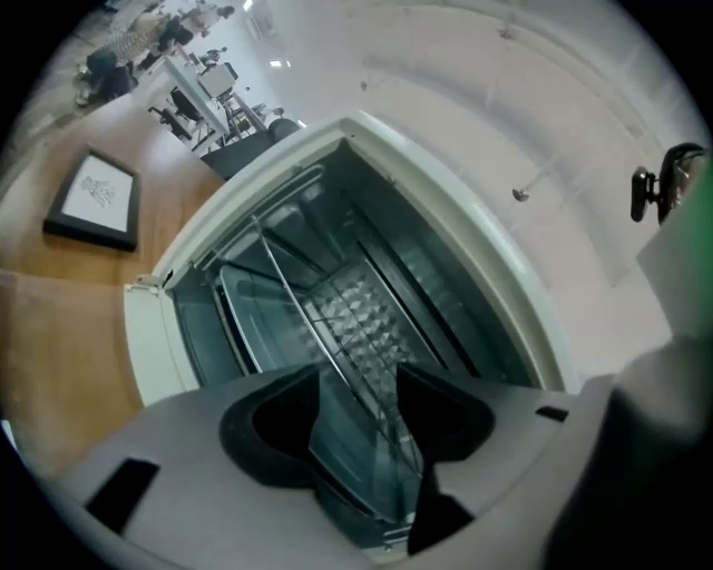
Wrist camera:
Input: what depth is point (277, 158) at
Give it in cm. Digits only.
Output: 11.3
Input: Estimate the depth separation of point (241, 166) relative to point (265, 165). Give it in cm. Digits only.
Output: 44.6
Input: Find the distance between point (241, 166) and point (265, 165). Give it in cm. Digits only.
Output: 73.9
